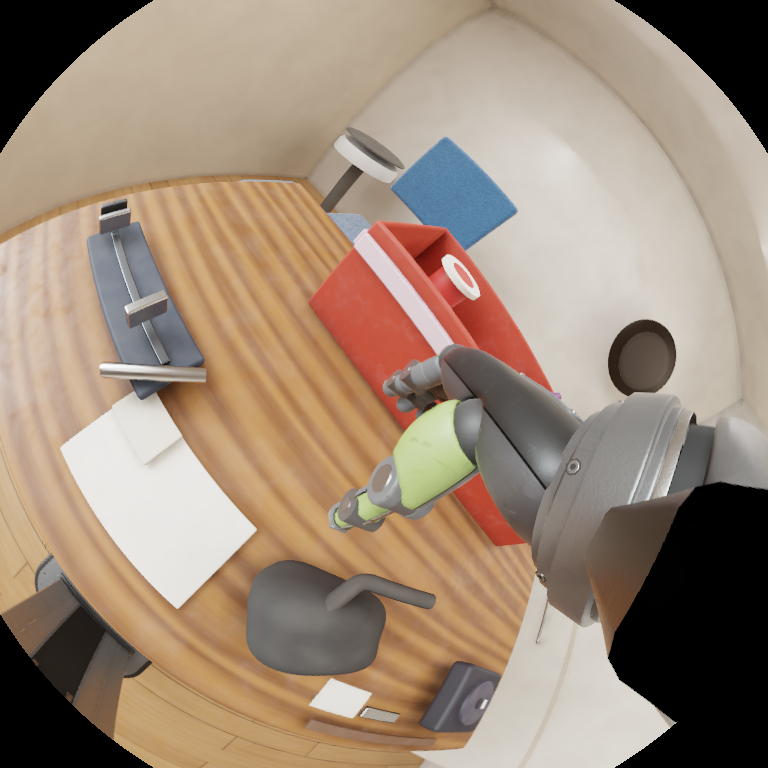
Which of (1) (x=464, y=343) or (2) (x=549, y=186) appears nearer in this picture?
(1) (x=464, y=343)

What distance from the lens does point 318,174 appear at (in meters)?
1.997

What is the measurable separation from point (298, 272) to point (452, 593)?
0.707 meters

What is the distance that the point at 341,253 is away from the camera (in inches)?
23.96

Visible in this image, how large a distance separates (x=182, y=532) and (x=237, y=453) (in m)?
0.123

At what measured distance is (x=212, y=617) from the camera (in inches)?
6.99

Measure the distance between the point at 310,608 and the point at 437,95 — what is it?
267.1 cm

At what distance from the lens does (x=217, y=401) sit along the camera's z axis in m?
0.301

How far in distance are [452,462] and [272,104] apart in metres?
2.276

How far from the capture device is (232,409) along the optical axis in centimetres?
31.1

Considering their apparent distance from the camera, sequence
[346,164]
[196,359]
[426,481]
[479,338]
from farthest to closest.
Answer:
[346,164] > [479,338] > [196,359] > [426,481]

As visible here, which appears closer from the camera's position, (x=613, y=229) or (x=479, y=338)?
(x=479, y=338)

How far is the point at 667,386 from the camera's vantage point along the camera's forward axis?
134.4cm

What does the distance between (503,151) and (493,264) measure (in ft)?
2.956

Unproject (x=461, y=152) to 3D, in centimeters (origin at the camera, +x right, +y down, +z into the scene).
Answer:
(35.4, -105.7, 87.7)

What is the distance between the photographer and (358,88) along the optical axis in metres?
1.205

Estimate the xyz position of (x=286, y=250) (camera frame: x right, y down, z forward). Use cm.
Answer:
(-20.2, -27.7, 48.8)

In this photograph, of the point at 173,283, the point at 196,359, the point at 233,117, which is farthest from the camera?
the point at 233,117

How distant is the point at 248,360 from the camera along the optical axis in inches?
13.88

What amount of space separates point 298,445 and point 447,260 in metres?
0.430

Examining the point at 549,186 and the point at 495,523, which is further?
the point at 549,186

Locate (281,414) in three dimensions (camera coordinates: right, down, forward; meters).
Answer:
(-0.143, 0.043, 0.357)

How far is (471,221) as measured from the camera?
1.040 meters
